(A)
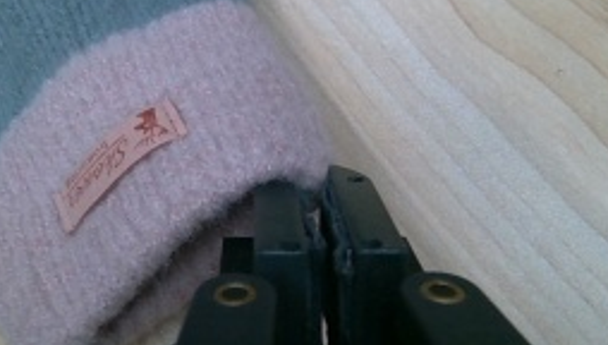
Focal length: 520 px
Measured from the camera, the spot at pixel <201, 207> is 10.0 cm away.
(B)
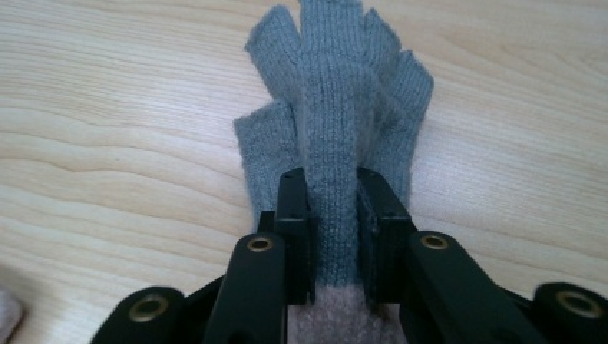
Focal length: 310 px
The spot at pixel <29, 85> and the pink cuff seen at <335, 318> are 21.7 cm apart.
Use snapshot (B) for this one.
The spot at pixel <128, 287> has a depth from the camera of 14.0 cm.
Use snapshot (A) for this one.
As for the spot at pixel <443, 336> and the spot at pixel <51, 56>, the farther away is the spot at pixel <51, 56>.
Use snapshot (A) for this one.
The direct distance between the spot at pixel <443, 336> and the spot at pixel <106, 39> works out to 11.8 cm.
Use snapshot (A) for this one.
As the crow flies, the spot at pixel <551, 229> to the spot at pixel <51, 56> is 14.2 cm.
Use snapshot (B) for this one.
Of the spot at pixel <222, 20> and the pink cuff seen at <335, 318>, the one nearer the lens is the pink cuff seen at <335, 318>.
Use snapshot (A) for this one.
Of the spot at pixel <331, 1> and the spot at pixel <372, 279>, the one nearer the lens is the spot at pixel <372, 279>.
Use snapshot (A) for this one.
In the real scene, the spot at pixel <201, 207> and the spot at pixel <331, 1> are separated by 8.3 cm, point to point.
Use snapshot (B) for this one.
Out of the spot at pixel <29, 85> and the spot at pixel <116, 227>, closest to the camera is the spot at pixel <116, 227>.
